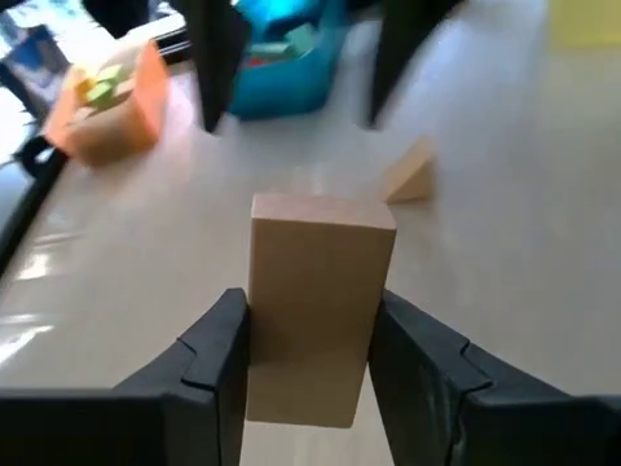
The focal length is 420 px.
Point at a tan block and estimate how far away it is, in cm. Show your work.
Location: (322, 237)
Edges: (250, 306), (374, 315)
Span in the image = √((374 - 250)² + (315 - 306)²) = 124 px
Physical span ≈ 2.7 cm
Depth = focal length · physical span / span in the image = 420 · 2.7 / 124 = 9.1 cm
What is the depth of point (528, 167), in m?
0.304
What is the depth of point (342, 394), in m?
0.100
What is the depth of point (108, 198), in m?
0.484
